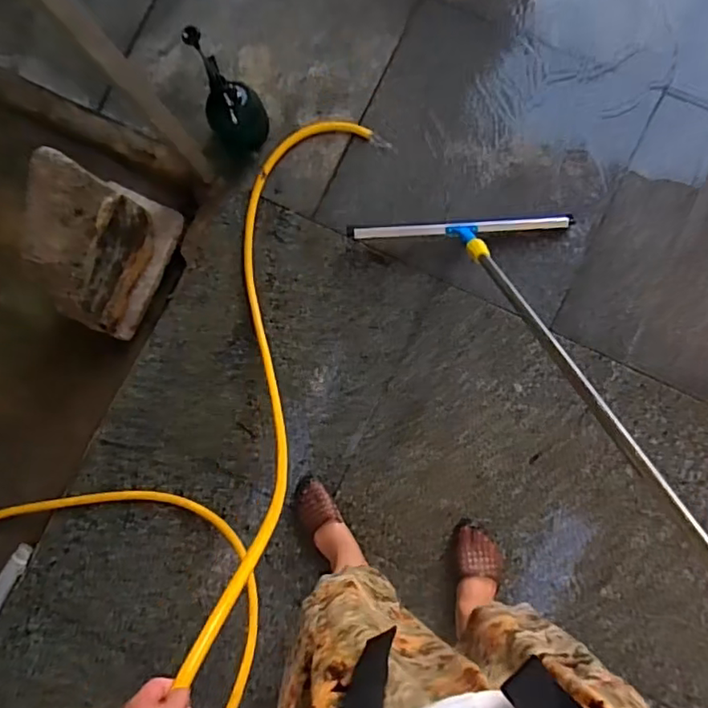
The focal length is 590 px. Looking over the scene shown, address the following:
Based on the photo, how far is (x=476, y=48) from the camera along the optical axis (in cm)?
133.4

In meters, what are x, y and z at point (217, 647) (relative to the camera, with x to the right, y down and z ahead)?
(-0.296, 0.635, 1.268)

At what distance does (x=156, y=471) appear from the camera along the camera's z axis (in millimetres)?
1318

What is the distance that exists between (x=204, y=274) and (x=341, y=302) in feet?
1.082

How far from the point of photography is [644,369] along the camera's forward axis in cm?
125.0

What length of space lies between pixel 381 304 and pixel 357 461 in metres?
0.349

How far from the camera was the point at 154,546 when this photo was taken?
1.297 meters

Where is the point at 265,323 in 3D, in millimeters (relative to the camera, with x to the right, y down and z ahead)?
(-200, -68, 1319)

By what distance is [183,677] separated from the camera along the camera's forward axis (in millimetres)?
624

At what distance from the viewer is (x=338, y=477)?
128.1cm

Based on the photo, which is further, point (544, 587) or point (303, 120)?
point (303, 120)

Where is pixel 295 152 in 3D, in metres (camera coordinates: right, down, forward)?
(-0.137, -0.467, 1.362)

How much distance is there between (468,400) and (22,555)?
3.519 ft

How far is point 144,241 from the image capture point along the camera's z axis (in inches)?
51.48

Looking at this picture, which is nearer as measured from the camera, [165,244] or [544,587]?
[544,587]

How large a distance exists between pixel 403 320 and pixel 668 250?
58.9 centimetres

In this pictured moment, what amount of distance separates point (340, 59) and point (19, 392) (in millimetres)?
1128

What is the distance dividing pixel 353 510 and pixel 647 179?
37.73 inches

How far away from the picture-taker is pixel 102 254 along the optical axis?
1.219 meters

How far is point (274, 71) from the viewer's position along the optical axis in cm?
138.8
